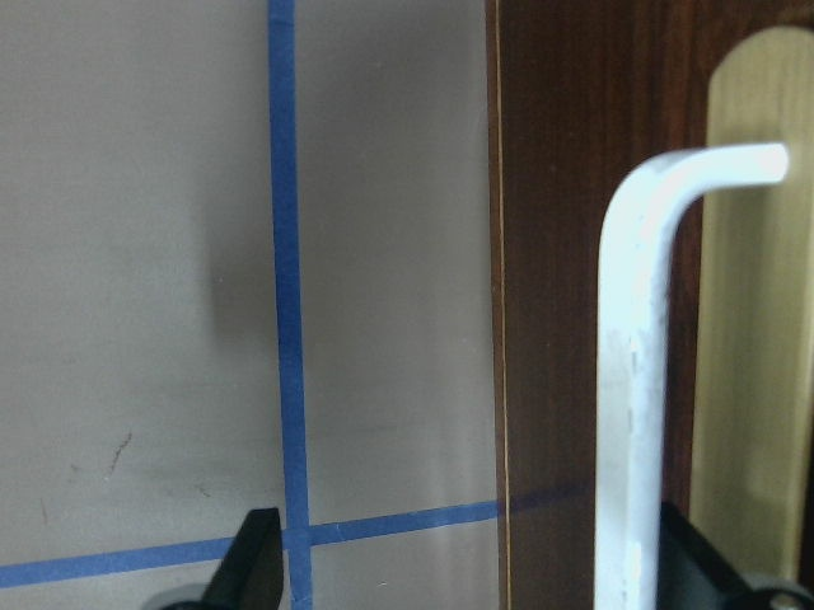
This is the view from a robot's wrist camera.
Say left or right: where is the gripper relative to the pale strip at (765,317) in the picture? Left.
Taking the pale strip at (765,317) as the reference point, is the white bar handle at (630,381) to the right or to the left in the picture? Left.
